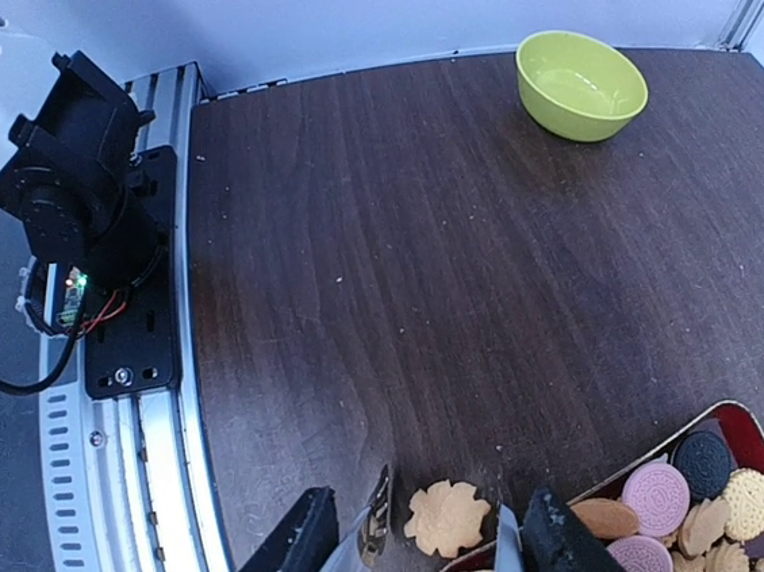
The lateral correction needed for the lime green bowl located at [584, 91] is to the right.
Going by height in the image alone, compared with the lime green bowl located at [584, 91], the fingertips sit lower.
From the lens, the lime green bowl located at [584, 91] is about 374 millimetres away.
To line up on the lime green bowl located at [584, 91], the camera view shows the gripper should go up.
